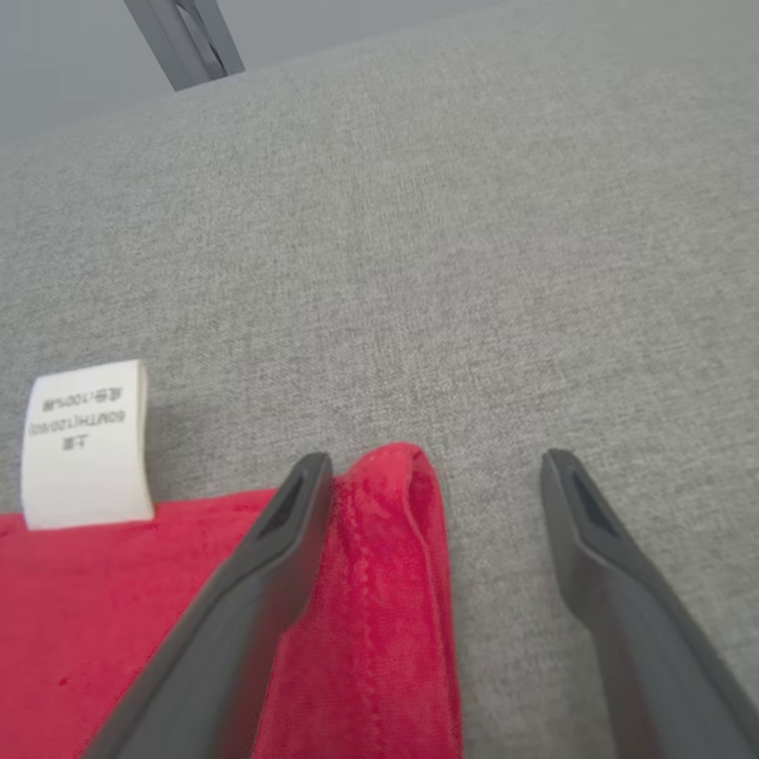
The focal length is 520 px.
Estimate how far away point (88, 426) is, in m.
0.10
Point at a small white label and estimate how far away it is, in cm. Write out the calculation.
Pixel: (85, 486)
Endpoints: (79, 370), (88, 524)
Span in the image = √((88 − 79)² + (524 − 370)²) = 154 px
Actual span ≈ 3.1 cm
Depth = focal length × actual span ÷ span in the image = 520 × 3.1 ÷ 154 = 10.5 cm
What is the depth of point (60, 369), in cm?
13.4
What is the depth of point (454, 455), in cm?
10.6
